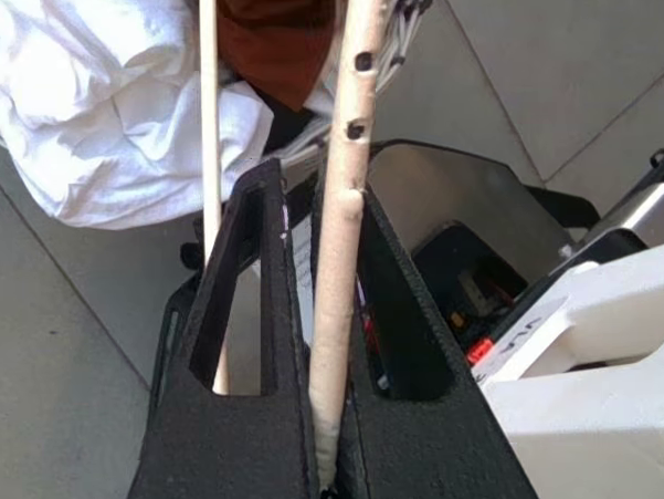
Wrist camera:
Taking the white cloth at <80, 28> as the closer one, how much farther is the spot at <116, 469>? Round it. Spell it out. Forty-three centimetres
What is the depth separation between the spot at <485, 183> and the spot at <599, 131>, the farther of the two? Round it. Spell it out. Forty-two centimetres
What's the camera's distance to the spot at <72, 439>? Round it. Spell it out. Seventy-seven centimetres
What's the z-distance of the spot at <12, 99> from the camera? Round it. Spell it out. Thirty-nine centimetres
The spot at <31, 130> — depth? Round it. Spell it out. Thirty-nine centimetres
